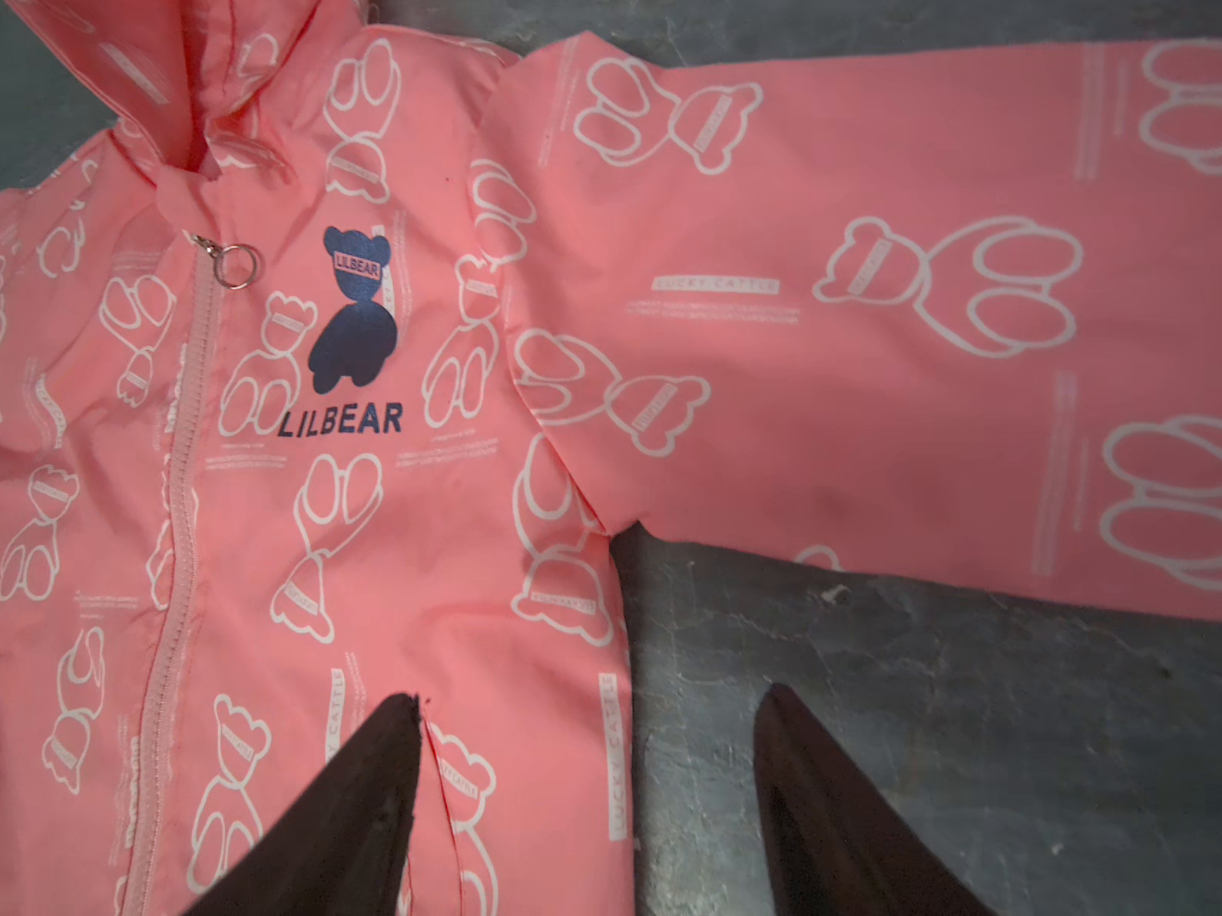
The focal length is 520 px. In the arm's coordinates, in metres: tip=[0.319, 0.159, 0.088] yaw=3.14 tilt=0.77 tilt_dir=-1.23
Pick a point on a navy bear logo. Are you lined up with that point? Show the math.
Navy bear logo: pixel (352, 348)
Going straight down, the gripper lands at: (656, 676)
Gap right in the image ≈ -0.126 m
Gap up in the image ≈ 0.117 m
Image right, in the arm's axes = (cos(yaw), sin(yaw)) = (cos(3.14), sin(3.14)) = (-1.000, 0.002)
Image up, in the arm's axes = (-sin(yaw), cos(yaw)) = (-0.002, -1.000)
Move = gap right × image right + gap up × image up = -0.126 × (-1.000, 0.002) + 0.117 × (-0.002, -1.000) = (0.126, -0.117) m
Target = tip + move = (0.319, 0.159) + (0.126, -0.117) = (0.445, 0.042) m
Distance to move = √(0.126² + (-0.117)²) = 0.172 m
Lined up (within 0.02 m)? 0.172 ≥ 0.02, so no
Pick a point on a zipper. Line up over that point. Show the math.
Zipper: pixel (163, 690)
Going straight down, the gripper lands at: (656, 676)
Gap right in the image ≈ -0.214 m
Gap up in the image ≈ -0.017 m
Image right, in the arm's axes = (cos(yaw), sin(yaw)) = (cos(3.14), sin(3.14)) = (-1.000, 0.002)
Image up, in the arm's axes = (-sin(yaw), cos(yaw)) = (-0.002, -1.000)
Move = gap right × image right + gap up × image up = -0.214 × (-1.000, 0.002) + (-0.017) × (-0.002, -1.000) = (0.214, 0.017) m
Target = tip + move = (0.319, 0.159) + (0.214, 0.017) = (0.533, 0.176) m
Distance to move = √(0.214² + 0.017²) = 0.215 m
Lined up already (within 0.02 m)? 0.215 ≥ 0.02, so no
